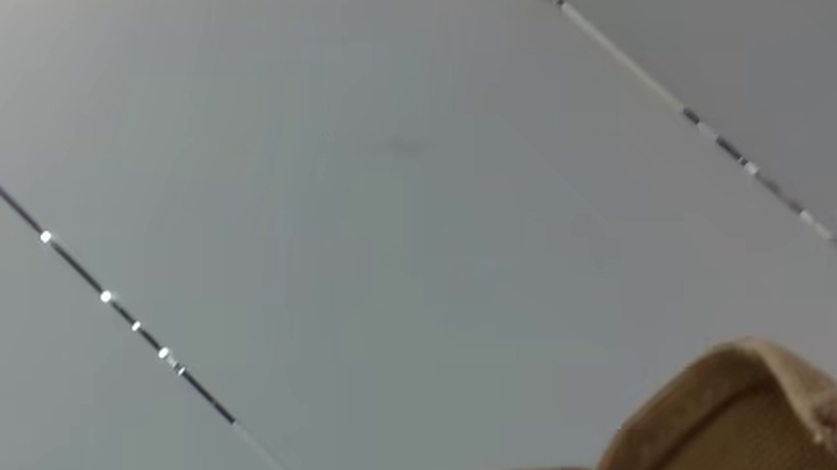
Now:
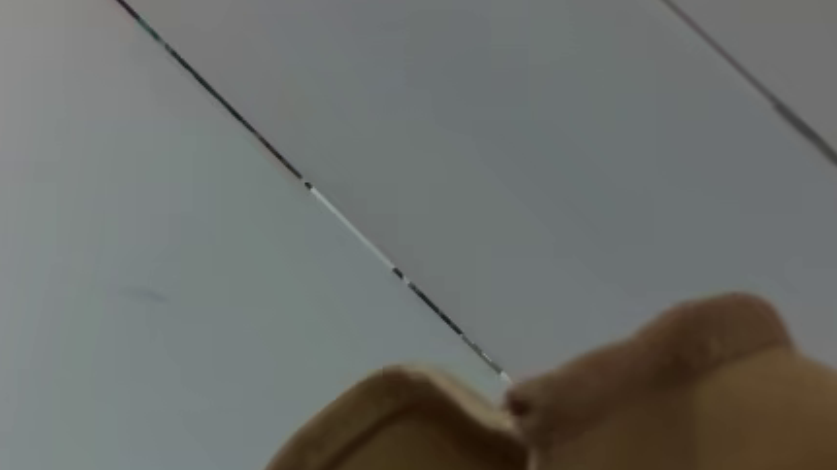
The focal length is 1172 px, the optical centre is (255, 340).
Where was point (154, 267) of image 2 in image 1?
[398, 108]
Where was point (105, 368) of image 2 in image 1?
[351, 217]
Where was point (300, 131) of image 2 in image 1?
out of view
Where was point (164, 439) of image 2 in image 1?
[414, 289]
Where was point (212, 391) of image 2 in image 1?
[463, 237]
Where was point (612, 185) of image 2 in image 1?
out of view
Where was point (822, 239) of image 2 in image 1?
out of view
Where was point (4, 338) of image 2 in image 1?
[249, 192]
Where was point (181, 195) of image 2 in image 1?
[425, 28]
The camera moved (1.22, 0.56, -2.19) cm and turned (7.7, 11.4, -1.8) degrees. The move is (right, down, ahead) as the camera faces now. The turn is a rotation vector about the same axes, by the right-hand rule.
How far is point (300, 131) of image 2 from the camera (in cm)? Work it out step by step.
Match in image 1: out of view, so can't triangulate
Estimated depth ≈ 96.5 cm
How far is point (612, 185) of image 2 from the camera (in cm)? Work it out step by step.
Match in image 1: out of view, so can't triangulate
Estimated depth ≈ 76.8 cm
